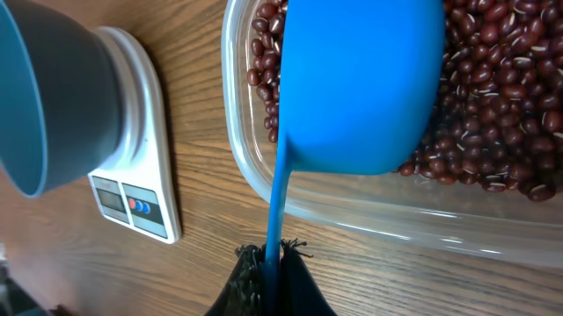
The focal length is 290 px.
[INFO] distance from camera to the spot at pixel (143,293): 37.9 cm.
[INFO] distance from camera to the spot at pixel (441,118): 12.8 cm.
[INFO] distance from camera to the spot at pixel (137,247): 36.6 cm.
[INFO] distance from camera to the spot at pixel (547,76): 10.0 cm.
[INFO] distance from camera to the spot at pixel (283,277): 7.4 cm.
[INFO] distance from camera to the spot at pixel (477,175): 11.5 cm.
